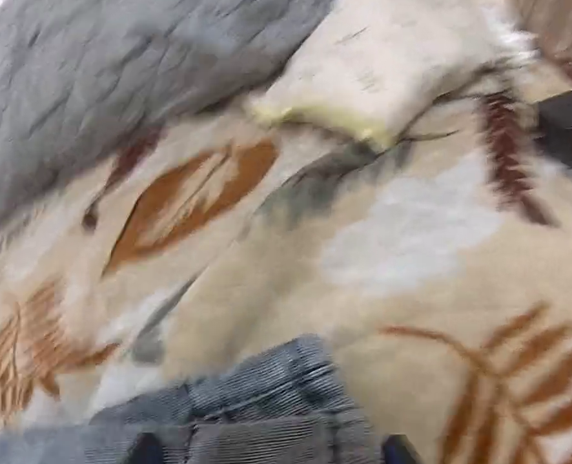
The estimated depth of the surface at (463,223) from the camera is 8 inches.
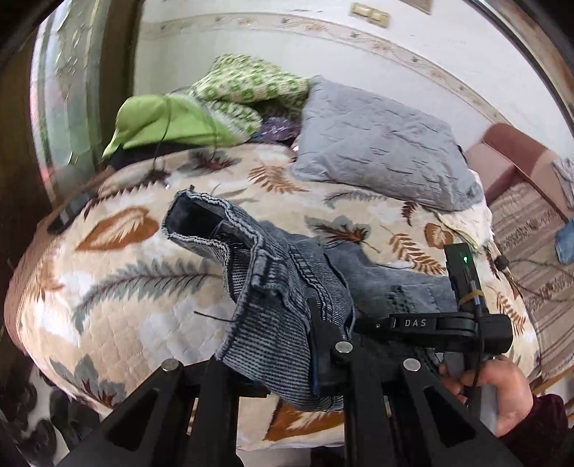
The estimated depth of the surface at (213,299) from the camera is 10 inches.
